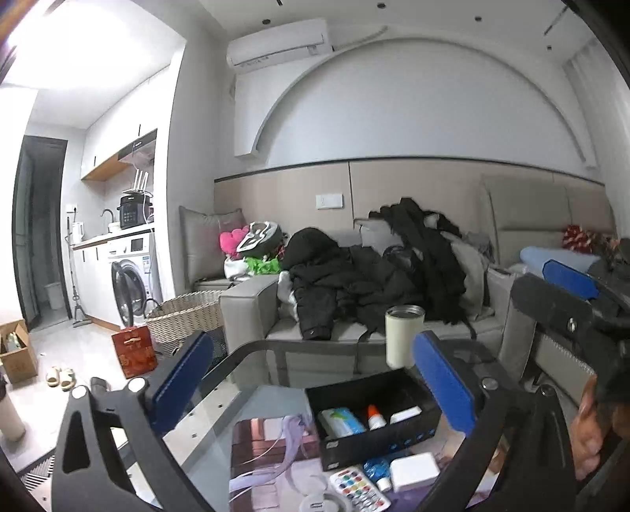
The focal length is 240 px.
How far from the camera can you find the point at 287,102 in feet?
5.135

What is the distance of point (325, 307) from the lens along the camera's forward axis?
95.8cm

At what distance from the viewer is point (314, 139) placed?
1558 millimetres

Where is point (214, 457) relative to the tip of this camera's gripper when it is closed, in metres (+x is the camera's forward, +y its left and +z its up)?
(0.119, 0.148, -0.257)

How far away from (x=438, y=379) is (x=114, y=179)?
10.827 feet

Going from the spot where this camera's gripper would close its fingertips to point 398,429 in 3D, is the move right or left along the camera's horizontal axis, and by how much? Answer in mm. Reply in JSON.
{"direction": "right", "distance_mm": 110}

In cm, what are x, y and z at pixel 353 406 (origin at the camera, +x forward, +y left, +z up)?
(35.0, -6.8, -24.1)

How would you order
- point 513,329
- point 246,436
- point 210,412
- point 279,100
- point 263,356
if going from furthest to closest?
1. point 279,100
2. point 513,329
3. point 263,356
4. point 210,412
5. point 246,436

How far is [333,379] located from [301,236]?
0.874m

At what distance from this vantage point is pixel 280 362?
58.7cm

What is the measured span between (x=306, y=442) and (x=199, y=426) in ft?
0.628

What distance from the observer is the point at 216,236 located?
4.826ft

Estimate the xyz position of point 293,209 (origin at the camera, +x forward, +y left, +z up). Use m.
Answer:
(1.624, 0.135, 0.360)

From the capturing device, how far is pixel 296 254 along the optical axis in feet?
4.150

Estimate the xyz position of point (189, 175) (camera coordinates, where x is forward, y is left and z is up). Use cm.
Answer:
(143.4, 85.4, 59.6)

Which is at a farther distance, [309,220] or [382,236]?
[309,220]

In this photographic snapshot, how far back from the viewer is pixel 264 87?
1.499 meters

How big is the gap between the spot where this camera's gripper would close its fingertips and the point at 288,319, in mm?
994

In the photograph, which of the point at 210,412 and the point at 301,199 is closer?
the point at 210,412

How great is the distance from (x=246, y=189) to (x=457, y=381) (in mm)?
1810

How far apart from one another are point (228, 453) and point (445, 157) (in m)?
1.793

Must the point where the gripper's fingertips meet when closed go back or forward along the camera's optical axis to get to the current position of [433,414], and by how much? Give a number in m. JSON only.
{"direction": "forward", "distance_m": 0.121}

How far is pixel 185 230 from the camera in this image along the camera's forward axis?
4.480ft

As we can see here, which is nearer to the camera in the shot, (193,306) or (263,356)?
(263,356)

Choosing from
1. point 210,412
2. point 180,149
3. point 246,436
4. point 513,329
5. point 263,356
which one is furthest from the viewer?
point 180,149

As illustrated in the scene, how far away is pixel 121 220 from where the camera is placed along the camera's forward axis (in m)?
1.404

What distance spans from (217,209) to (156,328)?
1.062m
